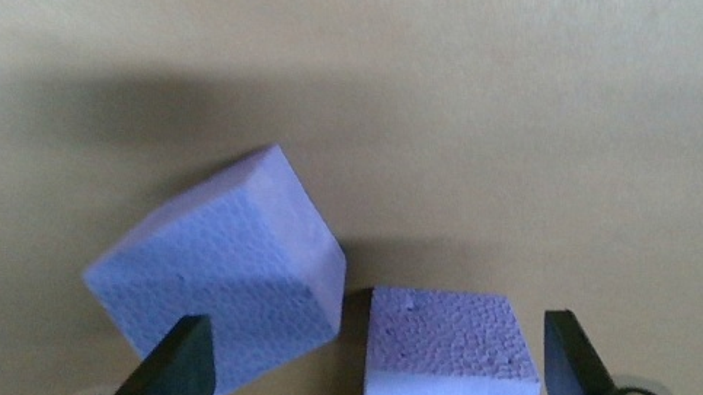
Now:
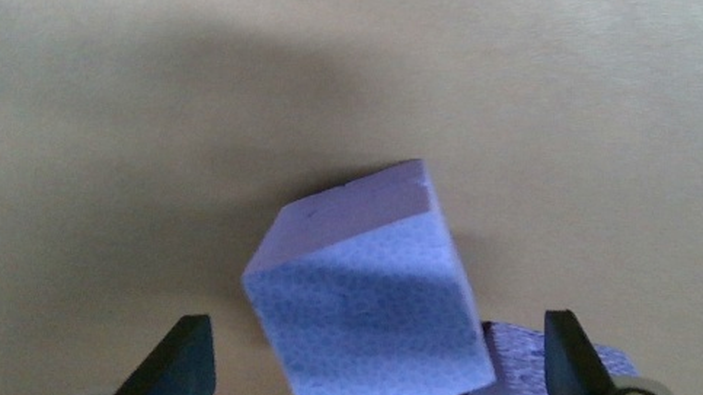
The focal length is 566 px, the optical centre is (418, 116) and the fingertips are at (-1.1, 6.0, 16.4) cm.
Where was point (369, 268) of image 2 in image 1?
[196, 247]
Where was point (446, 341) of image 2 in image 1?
[281, 303]
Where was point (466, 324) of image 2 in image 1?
[296, 284]
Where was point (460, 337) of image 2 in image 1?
[294, 297]
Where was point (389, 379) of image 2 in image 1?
[237, 348]
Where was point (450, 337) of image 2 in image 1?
[284, 299]
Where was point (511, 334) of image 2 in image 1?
[390, 295]
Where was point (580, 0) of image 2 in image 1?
out of view
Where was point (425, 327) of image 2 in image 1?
[259, 293]
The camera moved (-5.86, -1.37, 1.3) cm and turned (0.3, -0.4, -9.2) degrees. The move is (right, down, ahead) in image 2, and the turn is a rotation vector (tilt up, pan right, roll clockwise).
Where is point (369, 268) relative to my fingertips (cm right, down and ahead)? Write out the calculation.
In image 1: (196, 247)
Lens distortion: small
Corrected for the turn = (196, 247) rotated by (-0.3, 0.4, 9.2) degrees = (182, 213)
Disparity in x = 182 − 369 = -187 px
Pixels from centre = 182 − 418 = -236 px
Depth = (focal length × move right − pixels from centre × move ahead) / disparity = (566 × (-5.86) − (-236) × 1.3) / (-187) = (-3316.76 − (-306.8)) / (-187) = -3009.96 / (-187) = 16.1 cm
Right of the camera = (x − centre x) × depth / focal length = (369 − 418) × 16.1 / 566 = -1.4 cm
Down from the camera = (y − centre y) × depth / focal length = (268 − 116) × 16.1 / 566 = 4.3 cm
Offset = (right, down, depth) − fingertips = (-1.4, 4.3, 16.1) − (-1.1, 6.0, 16.4) = (-0.3, -1.7, -0.3) cm
Would the fingertips close on that exact spot? maybe
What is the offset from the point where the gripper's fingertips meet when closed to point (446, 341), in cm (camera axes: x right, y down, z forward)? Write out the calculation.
In image 1: (281, 303)
Lens distortion: small
Corrected for the turn = (281, 303) rotated by (-0.3, 0.4, 9.2) degrees = (257, 282)
Disparity in x = 257 − 446 = -189 px
Pixels from centre = 257 − 418 = -161 px
Depth = (focal length × move right − pixels from centre × move ahead) / disparity = (566 × (-5.86) − (-161) × 1.3) / (-189) = (-3316.76 − (-209.3)) / (-189) = -3107.46 / (-189) = 16.4 cm
Right of the camera = (x − centre x) × depth / focal length = (446 − 418) × 16.4 / 566 = 0.8 cm
Down from the camera = (y − centre y) × depth / focal length = (341 − 116) × 16.4 / 566 = 6.5 cm
Offset = (right, down, depth) − fingertips = (0.8, 6.5, 16.4) − (-1.1, 6.0, 16.4) = (1.9, 0.5, 0.0) cm
Would the fingertips close on that exact spot? yes
